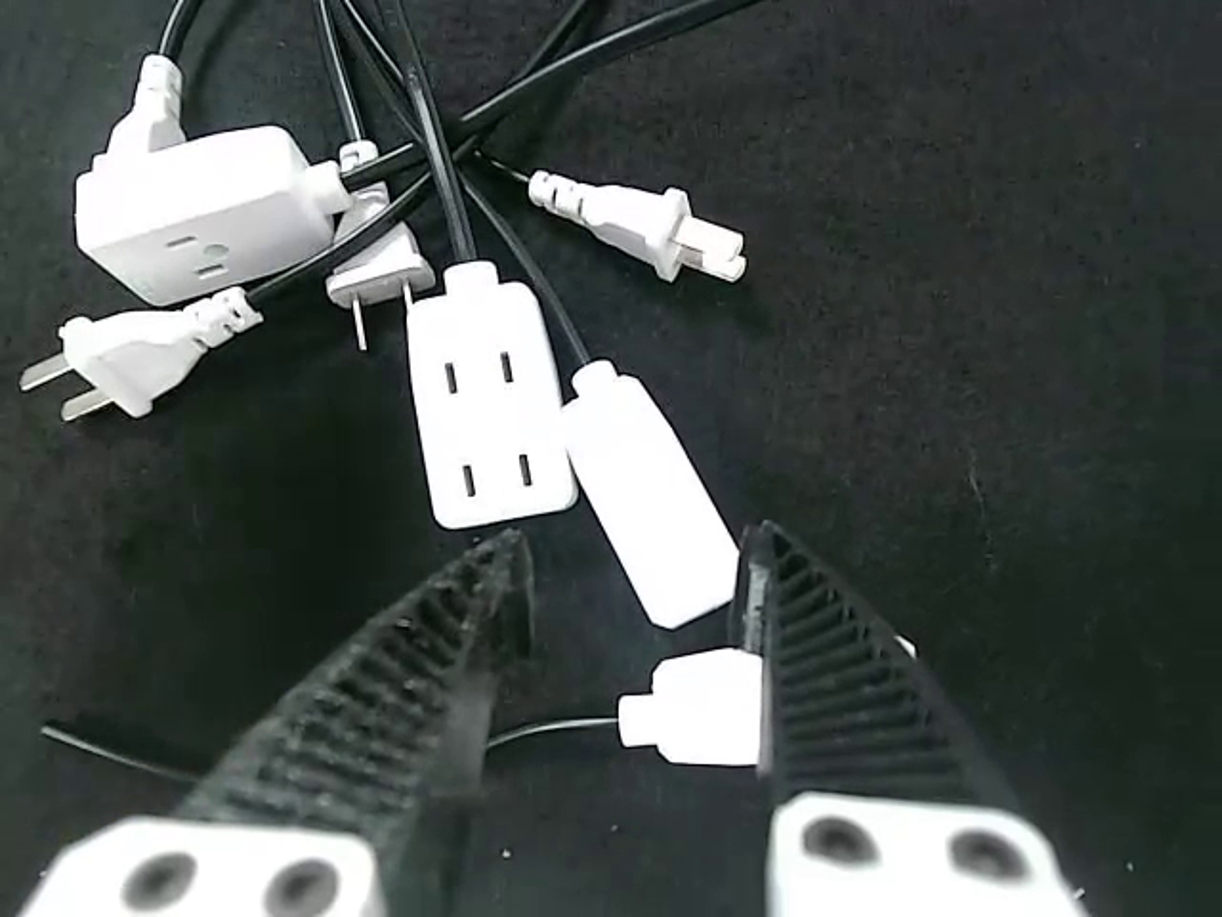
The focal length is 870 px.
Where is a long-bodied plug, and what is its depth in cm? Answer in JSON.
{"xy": [642, 218], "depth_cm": 18.6}
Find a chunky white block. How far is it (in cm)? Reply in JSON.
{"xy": [191, 201], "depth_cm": 18.6}
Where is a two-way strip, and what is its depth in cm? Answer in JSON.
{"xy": [493, 402], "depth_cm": 17.6}
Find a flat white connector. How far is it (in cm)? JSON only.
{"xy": [642, 490], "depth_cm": 16.5}
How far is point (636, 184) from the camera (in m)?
0.21
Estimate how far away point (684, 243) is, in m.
0.19
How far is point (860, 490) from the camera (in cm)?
18.8
